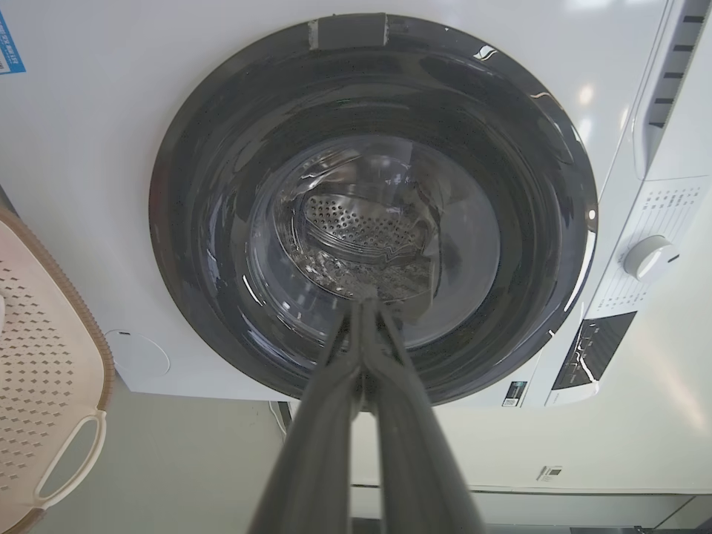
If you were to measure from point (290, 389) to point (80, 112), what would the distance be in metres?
0.413

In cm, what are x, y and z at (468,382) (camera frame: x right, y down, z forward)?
(14.8, 15.3, 48.2)

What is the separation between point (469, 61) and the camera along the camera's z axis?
0.291 meters

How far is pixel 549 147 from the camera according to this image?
31.9 centimetres

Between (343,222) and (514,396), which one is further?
(514,396)

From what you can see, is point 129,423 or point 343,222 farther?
point 129,423

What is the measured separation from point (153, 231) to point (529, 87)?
1.319 feet

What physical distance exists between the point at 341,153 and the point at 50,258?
32.6 cm

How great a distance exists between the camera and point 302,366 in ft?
1.673

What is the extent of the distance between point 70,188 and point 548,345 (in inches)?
25.05

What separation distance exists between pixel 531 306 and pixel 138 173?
46.4 cm

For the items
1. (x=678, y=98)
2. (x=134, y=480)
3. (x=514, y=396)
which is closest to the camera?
(x=678, y=98)

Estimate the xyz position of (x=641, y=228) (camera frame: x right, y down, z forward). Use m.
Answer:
(0.315, -0.043, 0.385)

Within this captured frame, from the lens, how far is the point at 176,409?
0.853 metres

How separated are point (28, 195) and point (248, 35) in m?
0.346

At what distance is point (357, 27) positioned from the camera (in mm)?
280

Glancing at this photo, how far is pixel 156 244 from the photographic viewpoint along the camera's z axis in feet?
1.350

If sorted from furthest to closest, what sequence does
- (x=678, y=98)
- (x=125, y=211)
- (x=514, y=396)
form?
1. (x=514, y=396)
2. (x=125, y=211)
3. (x=678, y=98)

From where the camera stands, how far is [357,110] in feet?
1.086

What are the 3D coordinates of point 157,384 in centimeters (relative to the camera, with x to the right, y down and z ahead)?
(-34.2, 20.2, 63.5)

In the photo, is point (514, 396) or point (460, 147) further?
point (514, 396)

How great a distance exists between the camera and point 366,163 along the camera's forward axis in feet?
1.268

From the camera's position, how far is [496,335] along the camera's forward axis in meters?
0.445
